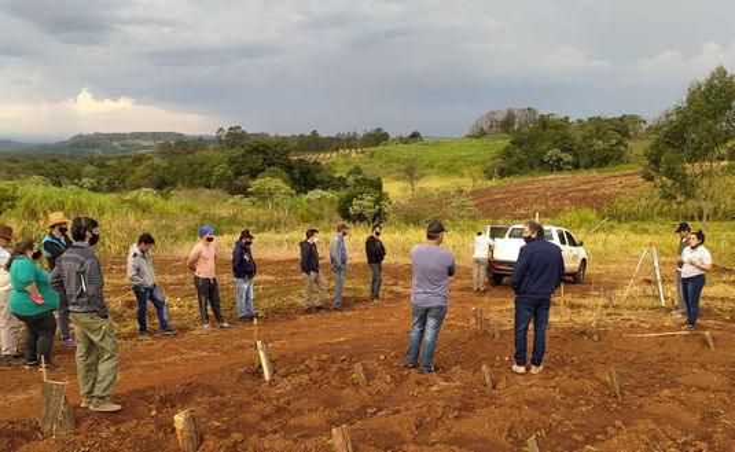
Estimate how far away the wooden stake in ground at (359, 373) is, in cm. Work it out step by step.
Edge pixels: (356, 362), (363, 387)
Actual size ≈ 29.5 cm
Apparent size = √((363 − 356)² + (387 − 362)²) = 26 px
Focal length ≈ 540 px
Depth = focal length × actual size ÷ apparent size = 540 × 29.5 ÷ 26 = 612.7 cm
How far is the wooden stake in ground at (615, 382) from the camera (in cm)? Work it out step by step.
Edge pixels: (610, 367), (620, 400)
Actual size ≈ 37.4 cm
Apparent size = √((620 − 610)² + (400 − 367)²) = 34 px
Depth = focal length × actual size ÷ apparent size = 540 × 37.4 ÷ 34 = 594.0 cm
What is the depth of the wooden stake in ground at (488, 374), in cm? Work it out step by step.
Edge pixels: (485, 363), (490, 389)
Actual size ≈ 29.4 cm
Apparent size = √((490 − 485)² + (389 − 363)²) = 26 px
Depth = focal length × actual size ÷ apparent size = 540 × 29.4 ÷ 26 = 610.6 cm
